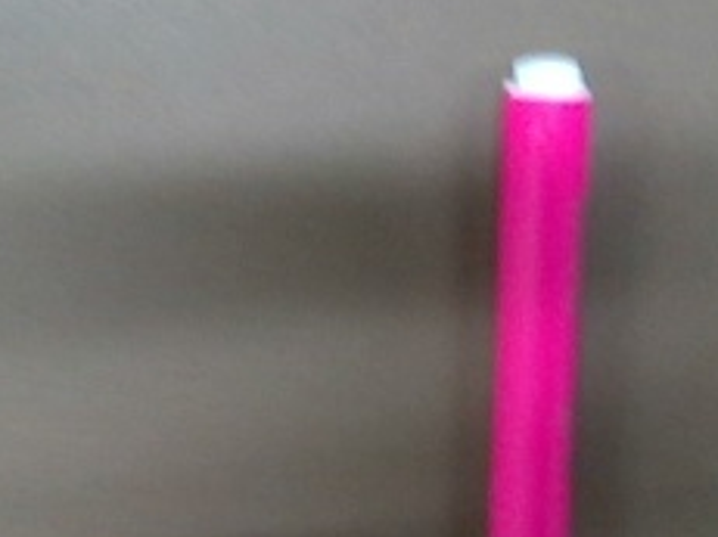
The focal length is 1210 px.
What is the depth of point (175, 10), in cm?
21.1
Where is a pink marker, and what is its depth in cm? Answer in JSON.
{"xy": [542, 144], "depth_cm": 21.3}
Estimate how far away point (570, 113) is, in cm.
21.3
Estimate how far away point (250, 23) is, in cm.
21.3
